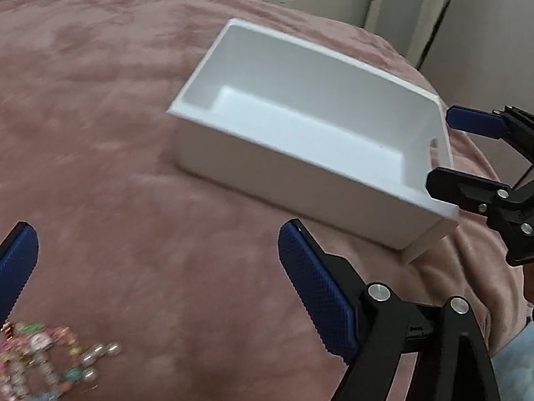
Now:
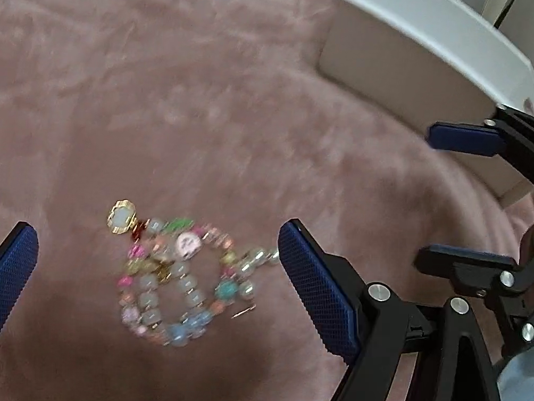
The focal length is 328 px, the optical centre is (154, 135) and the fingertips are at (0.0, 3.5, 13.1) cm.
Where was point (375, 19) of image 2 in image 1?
[203, 126]
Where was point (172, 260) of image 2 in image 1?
[32, 352]
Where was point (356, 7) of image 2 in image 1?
[184, 118]
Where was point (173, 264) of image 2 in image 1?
[35, 354]
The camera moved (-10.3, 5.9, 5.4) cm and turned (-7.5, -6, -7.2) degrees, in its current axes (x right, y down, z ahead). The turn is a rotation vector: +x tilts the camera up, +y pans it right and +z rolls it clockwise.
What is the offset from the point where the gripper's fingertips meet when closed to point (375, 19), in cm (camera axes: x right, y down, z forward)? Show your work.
Same point in image 1: (203, 126)
Lens distortion: too large to triangulate
Estimated depth ≈ 20.7 cm
Right of the camera ≈ 17.8 cm
Down from the camera ≈ -9.3 cm
Offset = (right, down, depth) − fingertips = (17.8, -9.3, 20.7) − (0.0, 3.5, 13.1) = (17.8, -12.8, 7.6) cm
Between the fingers? no
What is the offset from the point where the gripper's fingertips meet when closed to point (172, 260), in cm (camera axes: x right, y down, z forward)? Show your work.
Same point in image 1: (32, 352)
Lens distortion: too large to triangulate
Estimated depth ≈ 17.9 cm
Right of the camera ≈ 1.0 cm
Down from the camera ≈ 7.2 cm
Offset = (right, down, depth) − fingertips = (1.0, 7.2, 17.9) − (0.0, 3.5, 13.1) = (1.0, 3.7, 4.8) cm
Between the fingers? no
